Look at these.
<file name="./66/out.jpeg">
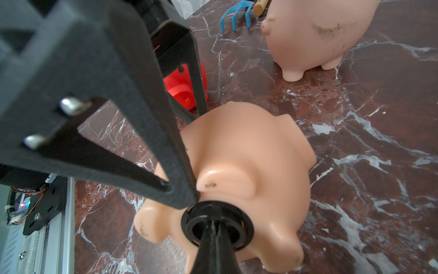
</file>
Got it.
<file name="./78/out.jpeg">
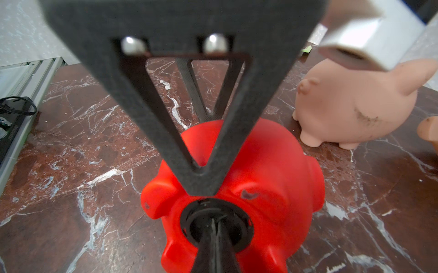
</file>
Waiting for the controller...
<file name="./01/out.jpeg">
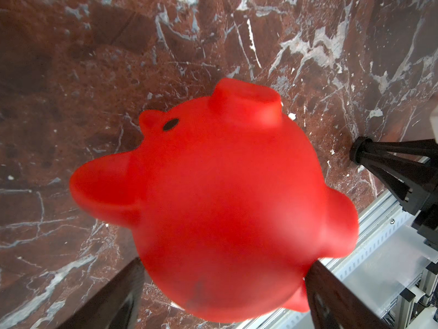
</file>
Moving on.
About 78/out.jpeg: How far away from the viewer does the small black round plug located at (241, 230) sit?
8.5 cm
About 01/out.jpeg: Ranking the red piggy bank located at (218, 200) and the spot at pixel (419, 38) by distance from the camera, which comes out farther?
The spot at pixel (419, 38)
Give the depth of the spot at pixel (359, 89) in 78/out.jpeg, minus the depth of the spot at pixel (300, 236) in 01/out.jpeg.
8.5 cm
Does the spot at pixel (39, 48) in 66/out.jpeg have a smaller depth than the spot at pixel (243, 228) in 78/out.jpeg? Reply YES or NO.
YES
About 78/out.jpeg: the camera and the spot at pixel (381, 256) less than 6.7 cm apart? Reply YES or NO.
NO
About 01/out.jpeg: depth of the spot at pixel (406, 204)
19.6 cm
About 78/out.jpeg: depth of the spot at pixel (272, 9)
3.3 cm
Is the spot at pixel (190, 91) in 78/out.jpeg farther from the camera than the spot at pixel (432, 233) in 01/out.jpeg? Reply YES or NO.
NO
